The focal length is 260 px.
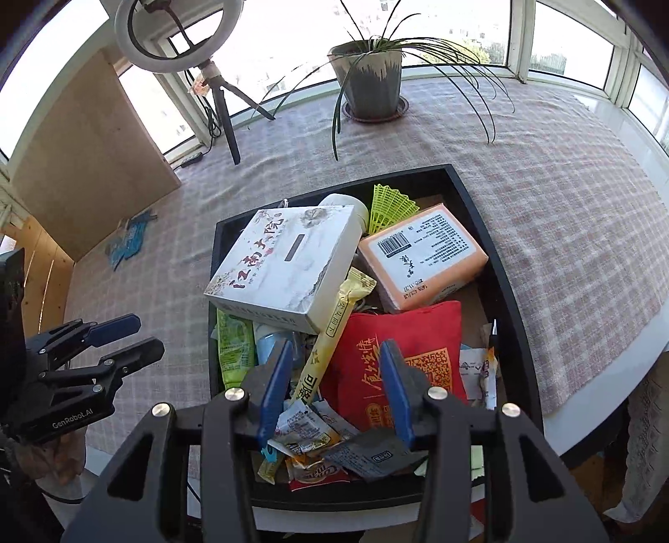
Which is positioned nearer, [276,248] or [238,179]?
[276,248]

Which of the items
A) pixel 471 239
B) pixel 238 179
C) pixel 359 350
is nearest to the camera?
pixel 359 350

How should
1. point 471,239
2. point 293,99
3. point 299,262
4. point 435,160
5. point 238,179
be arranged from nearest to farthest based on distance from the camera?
point 299,262, point 471,239, point 435,160, point 238,179, point 293,99

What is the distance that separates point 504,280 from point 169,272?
0.482m

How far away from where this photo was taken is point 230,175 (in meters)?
0.440

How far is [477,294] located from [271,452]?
0.893 ft

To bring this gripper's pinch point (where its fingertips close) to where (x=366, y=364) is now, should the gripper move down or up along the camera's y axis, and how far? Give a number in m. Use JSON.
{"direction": "down", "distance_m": 0.025}

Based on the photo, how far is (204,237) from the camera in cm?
38.7

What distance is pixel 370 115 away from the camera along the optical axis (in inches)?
15.97

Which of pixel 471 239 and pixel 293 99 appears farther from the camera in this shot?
pixel 293 99

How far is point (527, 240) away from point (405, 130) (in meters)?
0.277

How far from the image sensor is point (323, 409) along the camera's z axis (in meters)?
0.187

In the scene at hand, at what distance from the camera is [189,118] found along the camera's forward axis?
0.435 metres

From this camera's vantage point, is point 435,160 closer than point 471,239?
No

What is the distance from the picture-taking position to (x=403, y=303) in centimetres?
21.5

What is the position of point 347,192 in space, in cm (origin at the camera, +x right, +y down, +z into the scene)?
(1.4, -10.5, 30.4)

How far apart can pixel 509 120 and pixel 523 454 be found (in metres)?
0.580

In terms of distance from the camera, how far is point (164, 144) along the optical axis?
20.45 inches

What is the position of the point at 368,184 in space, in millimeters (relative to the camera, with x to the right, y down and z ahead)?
(41, -114, 297)

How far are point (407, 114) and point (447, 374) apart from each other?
46.6cm

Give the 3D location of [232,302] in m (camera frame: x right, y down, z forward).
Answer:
(-0.089, 0.021, 0.209)

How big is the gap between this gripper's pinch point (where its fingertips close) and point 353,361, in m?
0.059

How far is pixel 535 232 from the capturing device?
270 millimetres

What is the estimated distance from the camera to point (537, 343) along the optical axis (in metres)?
0.217

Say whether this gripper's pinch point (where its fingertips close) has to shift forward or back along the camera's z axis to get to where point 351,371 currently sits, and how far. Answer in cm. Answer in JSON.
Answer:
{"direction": "forward", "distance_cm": 5.2}

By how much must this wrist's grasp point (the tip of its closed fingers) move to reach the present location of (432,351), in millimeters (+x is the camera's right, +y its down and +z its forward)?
(68, 15, 39)

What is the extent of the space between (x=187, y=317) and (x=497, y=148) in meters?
0.572
